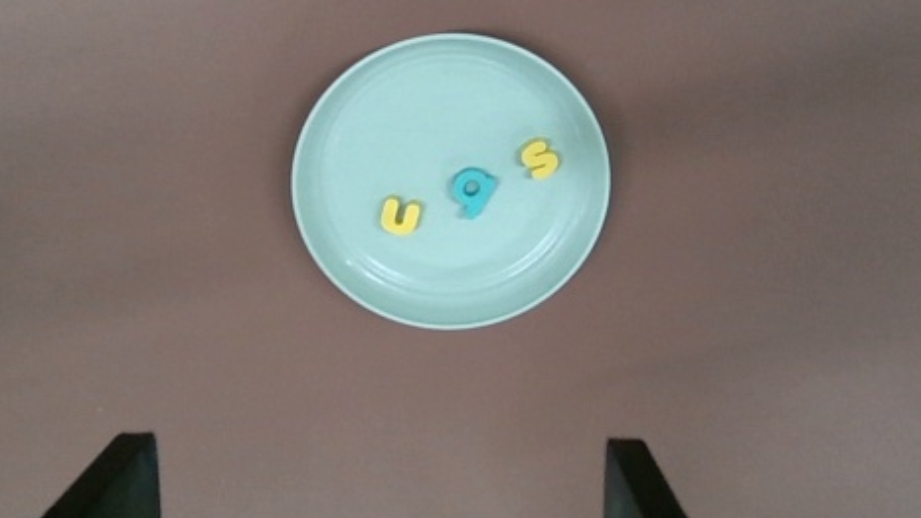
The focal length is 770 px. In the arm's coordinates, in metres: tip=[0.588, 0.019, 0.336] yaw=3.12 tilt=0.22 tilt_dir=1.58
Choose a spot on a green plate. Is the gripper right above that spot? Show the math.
Green plate: at (431, 105)
Going straight down, the gripper lands at: (411, 98)
Gap right in the picture ≈ 0.012 m
Gap up in the picture ≈ -0.005 m
Picture right, in the arm's axes = (cos(yaw), sin(yaw)) = (cos(3.12), sin(3.12)) = (-1.000, 0.022)
Picture up, in the arm's axes = (-sin(yaw), cos(yaw)) = (-0.022, -1.000)
Move = gap right × picture right + gap up × picture up = 0.012 × (-1.000, 0.022) + (-0.005) × (-0.022, -1.000) = (-0.012, 0.005) m
Target = tip + move = (0.588, 0.019) + (-0.012, 0.005) = (0.576, 0.024) m
Length of the move = √((-0.012)² + 0.005²) = 0.013 m
Lined up (within 0.02 m)? 0.013 < 0.02, so yes
